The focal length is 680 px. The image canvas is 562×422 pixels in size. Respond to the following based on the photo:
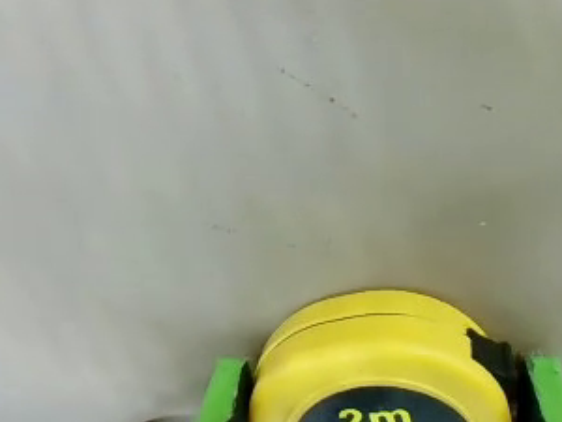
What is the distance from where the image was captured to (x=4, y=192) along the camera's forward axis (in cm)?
15.0

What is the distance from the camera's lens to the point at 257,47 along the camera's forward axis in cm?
12.4

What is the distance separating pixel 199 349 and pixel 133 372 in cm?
2.1

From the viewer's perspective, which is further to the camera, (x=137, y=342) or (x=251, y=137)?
(x=137, y=342)

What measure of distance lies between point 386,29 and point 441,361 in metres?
0.060

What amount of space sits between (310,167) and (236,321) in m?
0.042

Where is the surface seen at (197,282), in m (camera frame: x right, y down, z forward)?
(-0.019, 0.016, 0.150)

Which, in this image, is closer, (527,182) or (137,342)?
(527,182)

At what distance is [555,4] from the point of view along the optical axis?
109mm

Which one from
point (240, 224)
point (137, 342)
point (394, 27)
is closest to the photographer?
point (394, 27)

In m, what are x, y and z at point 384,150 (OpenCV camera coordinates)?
(0.020, -0.011, 0.128)

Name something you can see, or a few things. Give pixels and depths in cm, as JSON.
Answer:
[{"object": "tape measure", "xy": [384, 417], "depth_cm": 11.9}]

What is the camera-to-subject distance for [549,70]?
115 millimetres

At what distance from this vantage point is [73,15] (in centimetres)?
12.8

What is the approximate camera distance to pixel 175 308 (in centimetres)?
15.5

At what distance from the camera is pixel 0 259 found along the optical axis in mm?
160

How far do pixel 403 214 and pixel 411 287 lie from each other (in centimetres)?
1.7

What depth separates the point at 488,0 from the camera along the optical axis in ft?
0.366
